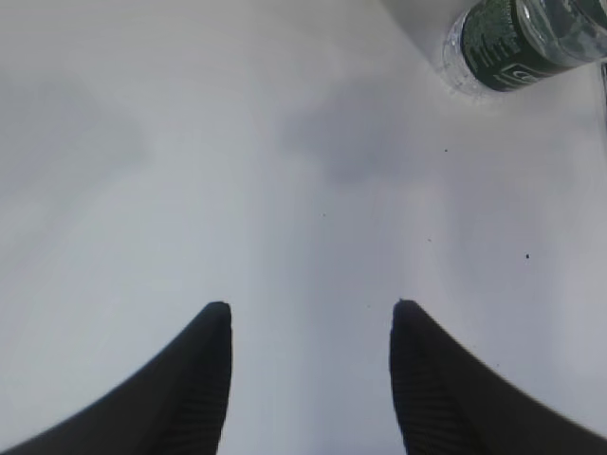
direct distance the surface at (x=416, y=111)–the surface at (x=412, y=189) (cm)	5.2
true distance the surface at (x=36, y=275) to the surface at (x=162, y=114) (cm)	12.0
estimated depth of the surface at (x=416, y=111) (cm)	31.2
the surface at (x=364, y=20) distance from the surface at (x=168, y=180) (cm)	16.3
distance camera to the surface at (x=54, y=407) (cm)	27.7
the surface at (x=412, y=189) depth estimate (cm)	31.2
the surface at (x=364, y=20) depth value (cm)	30.5
